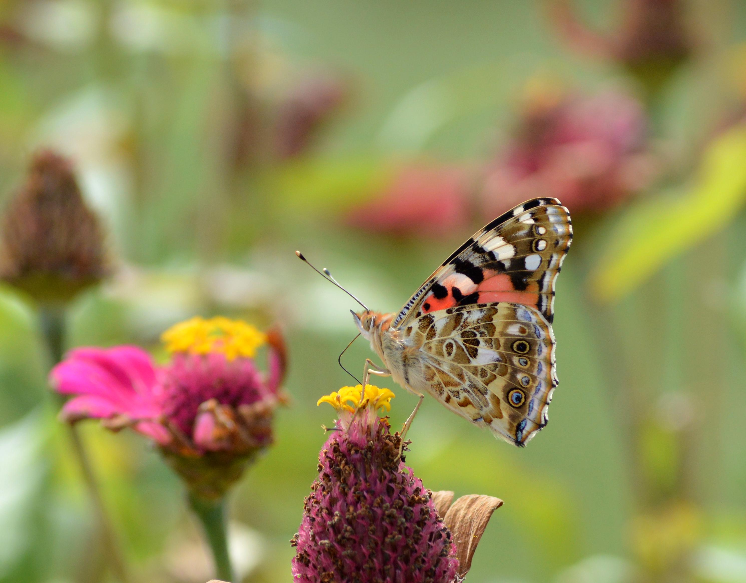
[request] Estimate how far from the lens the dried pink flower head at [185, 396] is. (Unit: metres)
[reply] The depth is 0.193 m.
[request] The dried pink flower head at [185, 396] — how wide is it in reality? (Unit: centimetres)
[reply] About 3.4 cm, judging by the image.
